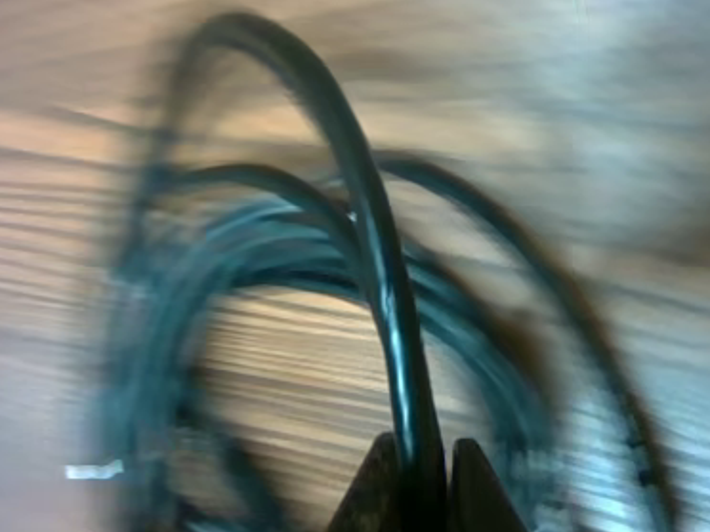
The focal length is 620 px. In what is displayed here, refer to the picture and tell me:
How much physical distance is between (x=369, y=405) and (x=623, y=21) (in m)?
0.11

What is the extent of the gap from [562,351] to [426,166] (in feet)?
0.17

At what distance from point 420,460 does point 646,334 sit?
68mm

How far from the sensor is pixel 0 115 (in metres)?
0.21

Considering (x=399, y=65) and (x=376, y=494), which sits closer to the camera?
(x=376, y=494)

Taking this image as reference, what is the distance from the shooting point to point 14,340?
9.29 inches

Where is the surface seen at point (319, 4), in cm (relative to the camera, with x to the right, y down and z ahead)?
(-0.8, -6.1, 14.4)

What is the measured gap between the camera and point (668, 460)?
0.421 ft

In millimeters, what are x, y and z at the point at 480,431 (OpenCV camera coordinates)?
(30, 40, 148)

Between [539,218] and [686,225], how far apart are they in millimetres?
30

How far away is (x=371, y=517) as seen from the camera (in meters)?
0.07

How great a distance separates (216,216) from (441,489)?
4.42 inches

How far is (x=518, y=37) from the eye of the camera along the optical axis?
0.12 meters

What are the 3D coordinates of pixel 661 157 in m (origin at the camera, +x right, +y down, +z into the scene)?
(0.061, -0.022, 0.115)

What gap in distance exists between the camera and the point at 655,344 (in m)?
0.12

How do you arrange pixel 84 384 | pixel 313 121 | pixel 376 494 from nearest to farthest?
pixel 376 494
pixel 313 121
pixel 84 384

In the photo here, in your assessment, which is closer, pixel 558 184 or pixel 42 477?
pixel 558 184

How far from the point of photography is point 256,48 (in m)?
0.16

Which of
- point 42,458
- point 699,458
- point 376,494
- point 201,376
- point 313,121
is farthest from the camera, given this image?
point 42,458

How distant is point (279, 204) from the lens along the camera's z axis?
0.16 metres

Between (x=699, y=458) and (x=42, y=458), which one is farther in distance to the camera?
(x=42, y=458)

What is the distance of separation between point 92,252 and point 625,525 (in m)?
0.17

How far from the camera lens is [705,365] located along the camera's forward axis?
0.393 feet
